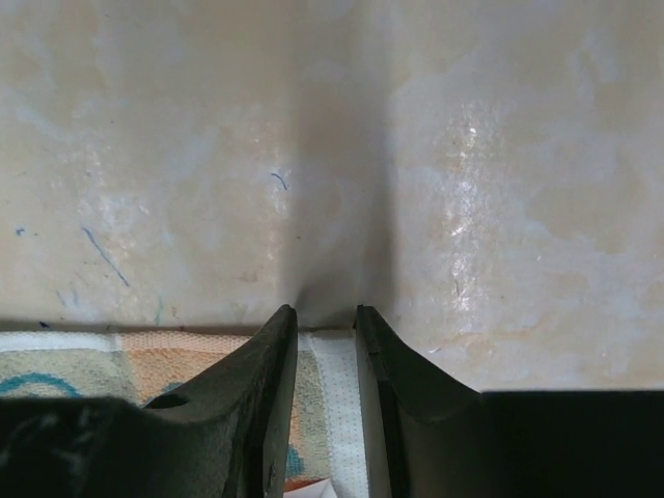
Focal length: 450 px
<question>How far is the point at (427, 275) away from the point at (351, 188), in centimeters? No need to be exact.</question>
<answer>About 4 centimeters.</answer>
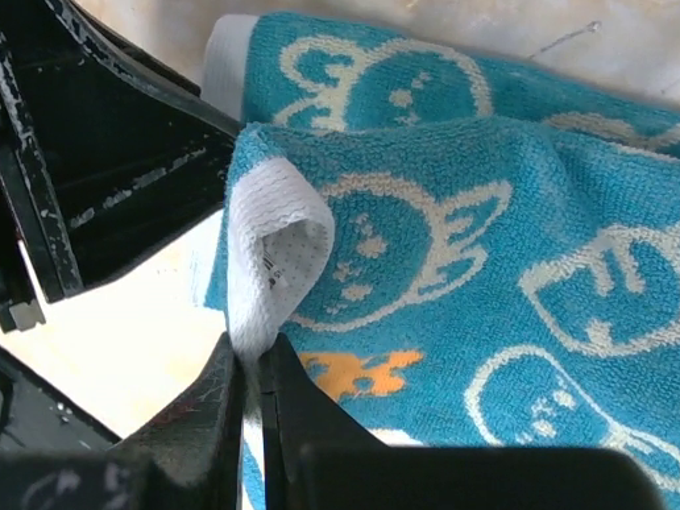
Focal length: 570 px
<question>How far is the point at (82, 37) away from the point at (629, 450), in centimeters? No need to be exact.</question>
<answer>About 18 centimeters.</answer>
